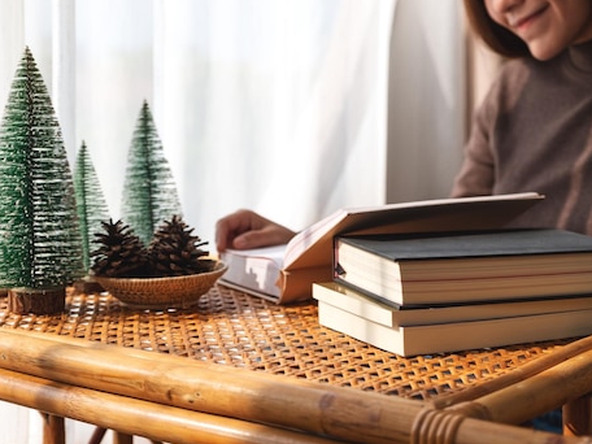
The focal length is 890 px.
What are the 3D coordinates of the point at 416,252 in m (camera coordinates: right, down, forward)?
(0.10, 0.03, 0.74)

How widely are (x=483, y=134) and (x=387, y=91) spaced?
0.19 meters

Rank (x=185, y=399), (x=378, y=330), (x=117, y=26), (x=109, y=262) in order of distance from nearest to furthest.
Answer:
(x=185, y=399), (x=378, y=330), (x=109, y=262), (x=117, y=26)

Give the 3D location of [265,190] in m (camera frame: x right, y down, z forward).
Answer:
(-0.05, -0.05, 1.49)

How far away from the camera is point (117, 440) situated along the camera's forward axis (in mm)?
718

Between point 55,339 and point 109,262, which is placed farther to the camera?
point 109,262

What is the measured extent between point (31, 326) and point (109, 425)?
199 millimetres

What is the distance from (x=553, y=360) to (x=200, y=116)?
813mm

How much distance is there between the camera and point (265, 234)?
1.12 meters

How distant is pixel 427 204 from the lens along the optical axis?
2.67 ft

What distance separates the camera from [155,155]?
108 centimetres

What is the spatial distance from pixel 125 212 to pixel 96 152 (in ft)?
0.72

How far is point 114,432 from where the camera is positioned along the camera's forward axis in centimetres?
71

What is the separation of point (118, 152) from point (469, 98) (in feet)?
2.52

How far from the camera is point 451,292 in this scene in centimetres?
75

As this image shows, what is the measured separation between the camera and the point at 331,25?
153 centimetres

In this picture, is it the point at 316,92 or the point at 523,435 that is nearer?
the point at 523,435

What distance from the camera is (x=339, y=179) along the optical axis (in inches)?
61.6

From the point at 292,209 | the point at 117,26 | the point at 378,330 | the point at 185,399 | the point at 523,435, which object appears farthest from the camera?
the point at 292,209

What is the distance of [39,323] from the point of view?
843 mm

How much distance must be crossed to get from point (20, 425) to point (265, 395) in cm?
68

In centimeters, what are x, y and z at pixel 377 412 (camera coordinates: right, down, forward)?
(5, 12, 57)

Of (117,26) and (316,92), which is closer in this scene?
(117,26)
